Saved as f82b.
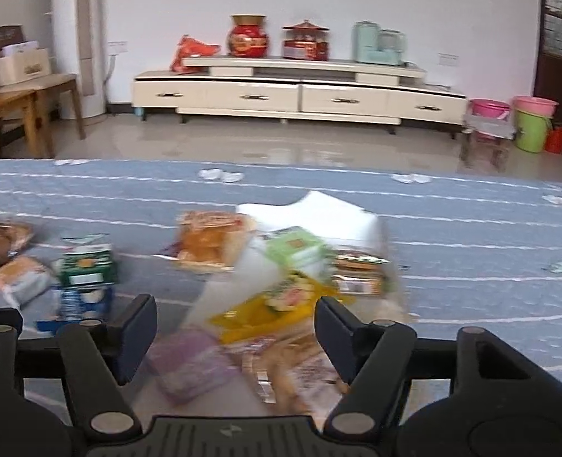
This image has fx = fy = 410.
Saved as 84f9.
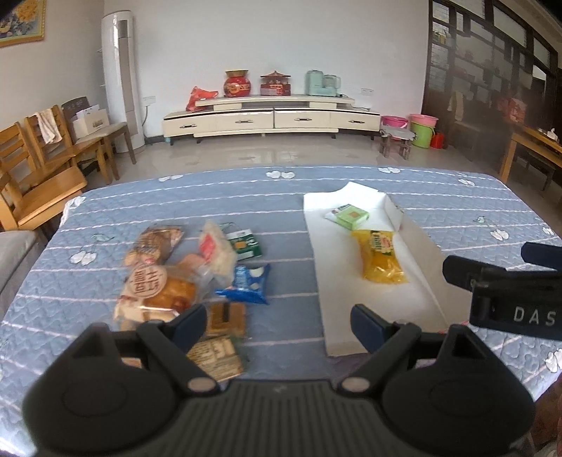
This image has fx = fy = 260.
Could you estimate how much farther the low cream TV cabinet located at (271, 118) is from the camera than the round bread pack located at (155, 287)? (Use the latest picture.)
6.5 ft

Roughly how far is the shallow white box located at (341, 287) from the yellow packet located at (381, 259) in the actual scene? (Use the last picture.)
0.2 ft

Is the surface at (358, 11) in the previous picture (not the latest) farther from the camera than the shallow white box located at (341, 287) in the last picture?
Yes

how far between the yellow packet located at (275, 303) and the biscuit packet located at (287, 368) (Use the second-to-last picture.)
0.2 ft

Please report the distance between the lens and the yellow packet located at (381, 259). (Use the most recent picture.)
1.0 ft

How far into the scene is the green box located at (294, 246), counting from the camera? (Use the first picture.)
1.4 ft

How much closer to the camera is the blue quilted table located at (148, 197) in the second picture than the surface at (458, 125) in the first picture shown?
6.3 ft

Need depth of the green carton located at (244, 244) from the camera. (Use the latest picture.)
1.2 ft

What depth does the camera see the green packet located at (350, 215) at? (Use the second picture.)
1.3 ft

